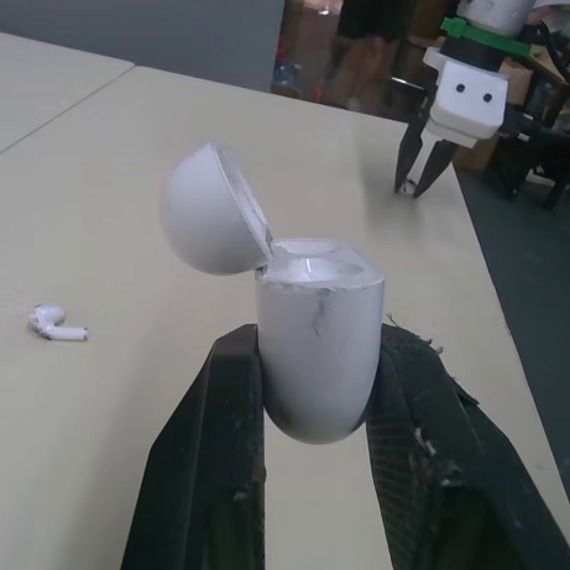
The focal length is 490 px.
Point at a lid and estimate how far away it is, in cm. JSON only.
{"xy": [215, 228], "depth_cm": 7.3}
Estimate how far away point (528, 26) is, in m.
0.345
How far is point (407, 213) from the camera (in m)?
0.412
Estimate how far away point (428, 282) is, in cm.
33.9
